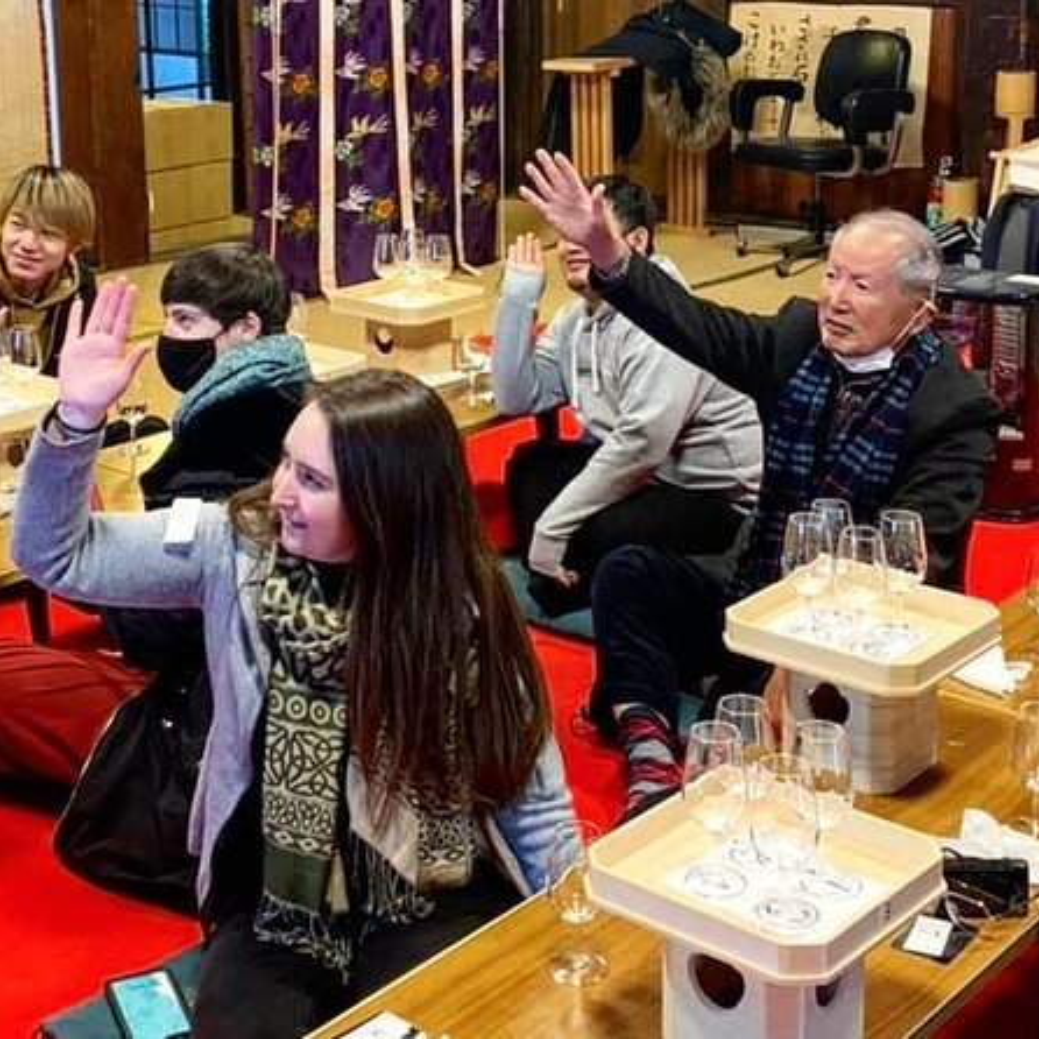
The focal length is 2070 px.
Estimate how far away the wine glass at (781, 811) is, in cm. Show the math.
Edge pixels: (785, 752), (785, 871)
Actual size ~ 12.5 cm
Size in pixels = 871 - 752 = 119 px
Distance = focal length * actual size / size in pixels = 2070 * 12.5 / 119 = 217.4 cm
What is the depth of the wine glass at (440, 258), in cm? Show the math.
Edge pixels: (438, 233), (438, 282)
Actual size ~ 12.2 cm
Size in pixels = 282 - 233 = 49 px
Distance = focal length * actual size / size in pixels = 2070 * 12.2 / 49 = 515.4 cm
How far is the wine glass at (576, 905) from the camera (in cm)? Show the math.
Edge pixels: (577, 823), (583, 987)
Actual size ~ 18.8 cm
Size in pixels = sqrt((583 - 577)**2 + (987 - 823)**2) = 164 px
Distance = focal length * actual size / size in pixels = 2070 * 18.8 / 164 = 237.3 cm
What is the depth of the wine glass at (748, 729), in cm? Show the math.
Edge pixels: (745, 693), (745, 761)
Actual size ~ 7.5 cm
Size in pixels = 761 - 693 = 68 px
Distance = focal length * actual size / size in pixels = 2070 * 7.5 / 68 = 228.3 cm
